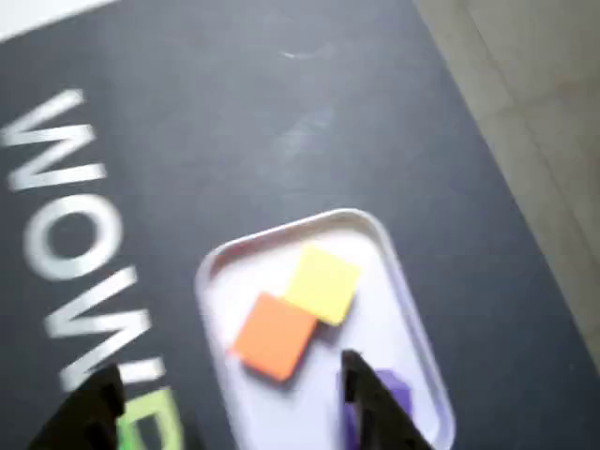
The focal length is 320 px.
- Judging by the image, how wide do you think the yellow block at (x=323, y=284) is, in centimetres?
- 2.5 cm.
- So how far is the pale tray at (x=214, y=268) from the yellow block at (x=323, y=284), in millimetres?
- 50 mm.
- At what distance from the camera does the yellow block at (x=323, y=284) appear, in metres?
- 0.133 m.
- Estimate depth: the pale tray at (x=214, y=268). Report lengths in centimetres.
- 14.6 cm.
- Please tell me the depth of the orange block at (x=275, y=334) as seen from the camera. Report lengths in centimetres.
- 12.9 cm.
